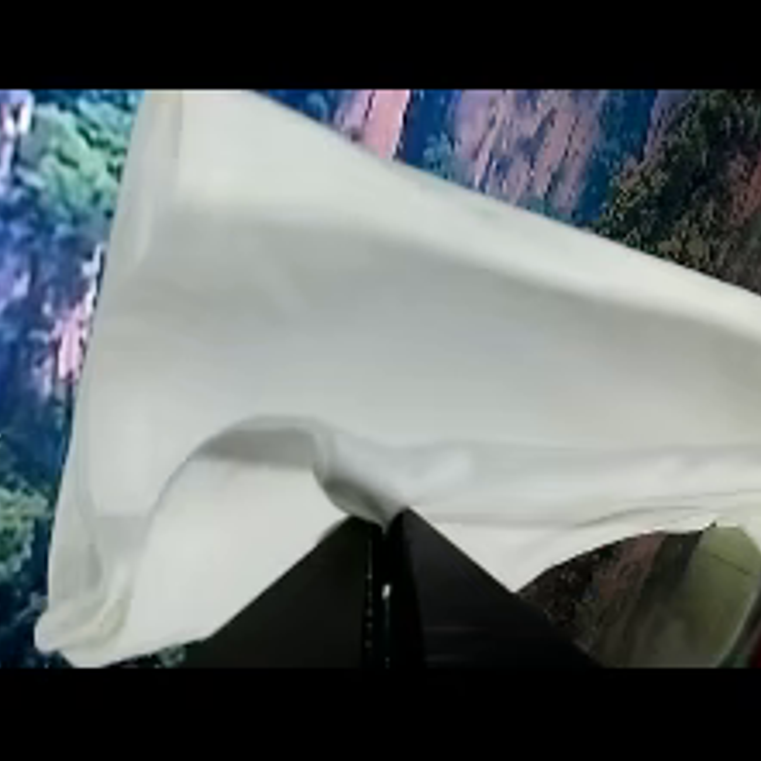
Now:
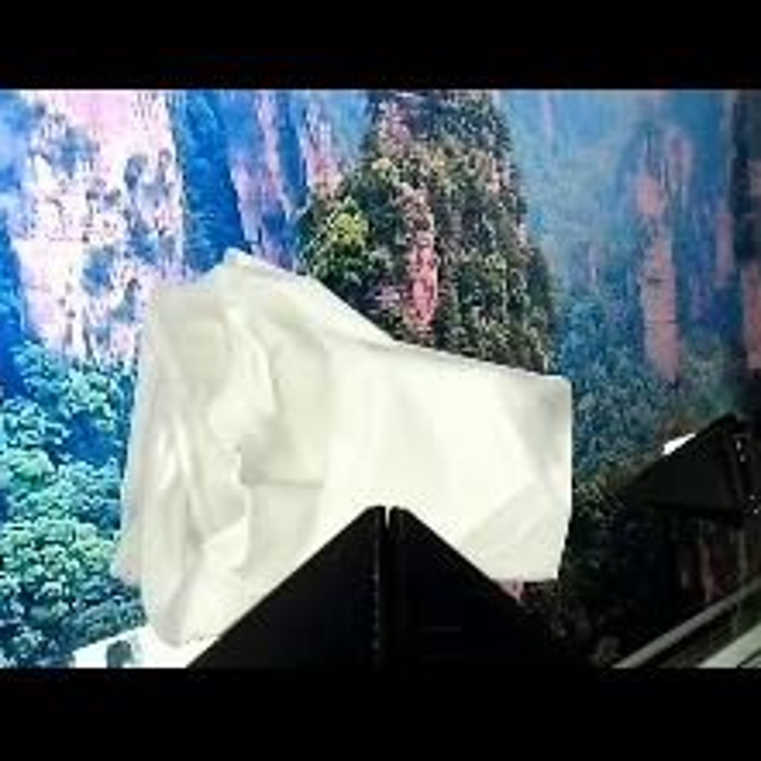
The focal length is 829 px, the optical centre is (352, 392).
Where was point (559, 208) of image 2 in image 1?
out of view
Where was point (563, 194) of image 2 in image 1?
out of view
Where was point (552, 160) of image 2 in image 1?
out of view
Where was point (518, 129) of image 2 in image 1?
out of view
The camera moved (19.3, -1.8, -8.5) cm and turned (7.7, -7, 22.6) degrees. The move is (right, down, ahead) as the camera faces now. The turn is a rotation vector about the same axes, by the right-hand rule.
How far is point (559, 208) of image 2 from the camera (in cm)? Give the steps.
In image 1: out of view, so can't triangulate
Depth ≈ 73.3 cm
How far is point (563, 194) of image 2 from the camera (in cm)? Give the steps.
In image 1: out of view, so can't triangulate
Depth ≈ 73.6 cm
